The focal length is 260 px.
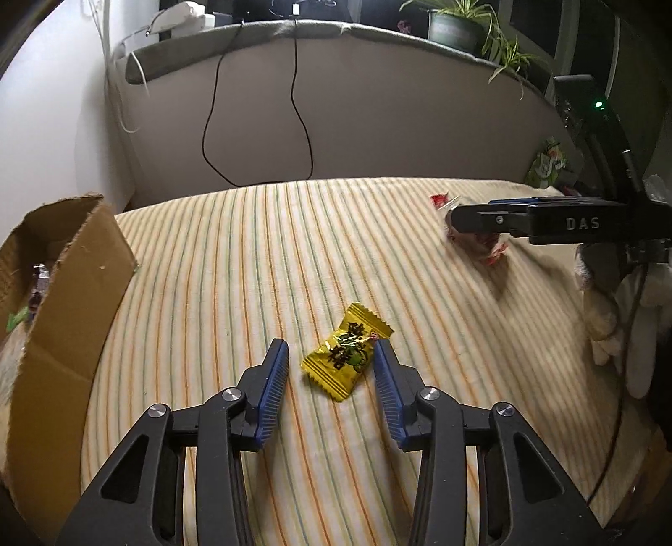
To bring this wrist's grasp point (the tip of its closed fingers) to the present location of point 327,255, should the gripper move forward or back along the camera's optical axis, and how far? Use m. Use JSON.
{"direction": "forward", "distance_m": 0.043}

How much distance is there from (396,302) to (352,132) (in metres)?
0.46

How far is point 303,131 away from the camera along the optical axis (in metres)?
0.46

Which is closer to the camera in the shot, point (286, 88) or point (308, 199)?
point (308, 199)

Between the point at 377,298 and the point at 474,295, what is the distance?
73mm

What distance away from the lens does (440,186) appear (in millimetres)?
251

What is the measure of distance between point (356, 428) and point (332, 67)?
1.719ft

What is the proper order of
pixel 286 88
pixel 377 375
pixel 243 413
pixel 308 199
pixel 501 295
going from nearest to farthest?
1. pixel 243 413
2. pixel 377 375
3. pixel 501 295
4. pixel 308 199
5. pixel 286 88

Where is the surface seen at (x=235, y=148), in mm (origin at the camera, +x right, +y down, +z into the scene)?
(-185, -255, 433)

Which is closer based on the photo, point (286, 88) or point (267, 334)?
point (267, 334)

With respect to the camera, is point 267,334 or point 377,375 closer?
point 377,375

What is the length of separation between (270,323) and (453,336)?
10.7 centimetres

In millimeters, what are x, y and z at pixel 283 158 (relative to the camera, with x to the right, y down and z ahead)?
(-99, -251, 492)

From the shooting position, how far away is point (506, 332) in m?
0.14

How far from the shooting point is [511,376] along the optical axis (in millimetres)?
124

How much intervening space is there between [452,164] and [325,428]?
694 millimetres

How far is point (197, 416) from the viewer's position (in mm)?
66

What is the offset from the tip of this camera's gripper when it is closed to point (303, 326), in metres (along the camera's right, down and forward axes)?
(-0.015, -0.010, 0.008)

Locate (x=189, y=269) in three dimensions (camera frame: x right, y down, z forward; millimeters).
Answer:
(-96, -8, 156)

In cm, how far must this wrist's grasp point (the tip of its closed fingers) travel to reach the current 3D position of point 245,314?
5.1

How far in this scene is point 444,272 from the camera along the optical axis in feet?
0.57

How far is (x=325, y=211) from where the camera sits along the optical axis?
20.3 centimetres

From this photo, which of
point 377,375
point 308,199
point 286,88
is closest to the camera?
point 377,375

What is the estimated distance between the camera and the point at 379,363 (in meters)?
0.10

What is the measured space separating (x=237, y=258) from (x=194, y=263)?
32 mm

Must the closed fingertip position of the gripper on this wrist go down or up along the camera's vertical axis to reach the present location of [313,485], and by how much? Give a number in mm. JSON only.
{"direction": "down", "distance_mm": 56}

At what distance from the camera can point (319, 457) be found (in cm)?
9.7
